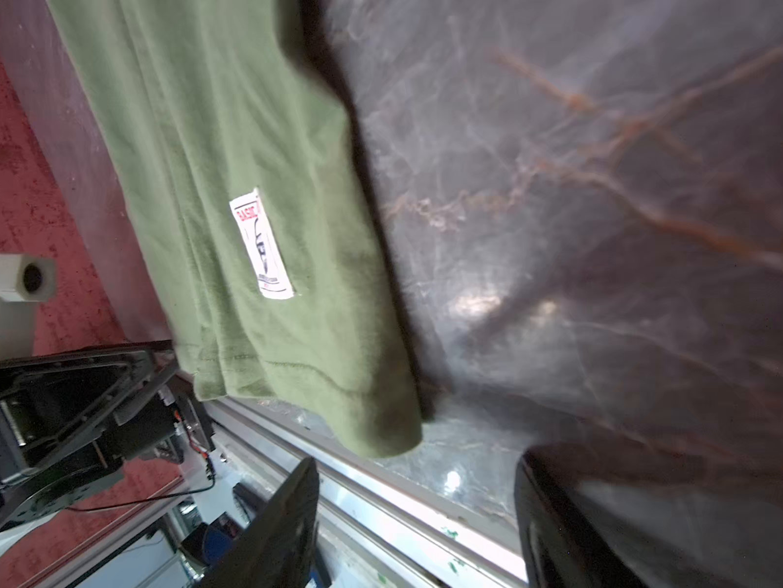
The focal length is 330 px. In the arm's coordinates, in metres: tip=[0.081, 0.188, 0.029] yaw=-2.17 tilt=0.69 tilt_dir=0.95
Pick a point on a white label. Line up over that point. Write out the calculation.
White label: pixel (249, 213)
Going straight down, the gripper lands at: (448, 431)
Gap right in the picture ≈ -0.090 m
Gap up in the picture ≈ 0.054 m
Picture right, in the arm's axes = (cos(yaw), sin(yaw)) = (cos(-2.17), sin(-2.17)) = (-0.564, -0.826)
Picture up, in the arm's axes = (-sin(yaw), cos(yaw)) = (0.826, -0.564)
Move = gap right × picture right + gap up × picture up = -0.090 × (-0.564, -0.826) + 0.054 × (0.826, -0.564) = (0.095, 0.044) m
Goal = tip + move = (0.081, 0.188) + (0.095, 0.044) = (0.176, 0.232) m
Length of the move = √(0.095² + 0.044²) = 0.105 m
Lined up to begin with (within 0.02 m)? 0.105 ≥ 0.02, so no
